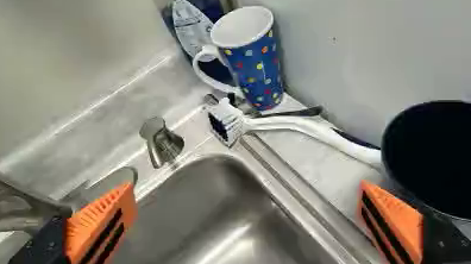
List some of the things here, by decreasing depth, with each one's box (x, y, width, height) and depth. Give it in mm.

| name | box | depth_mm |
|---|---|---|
| metal faucet | [139, 117, 45, 52] | 451 |
| white dish brush | [206, 98, 177, 71] | 412 |
| blue polka dot mug | [193, 6, 90, 105] | 370 |

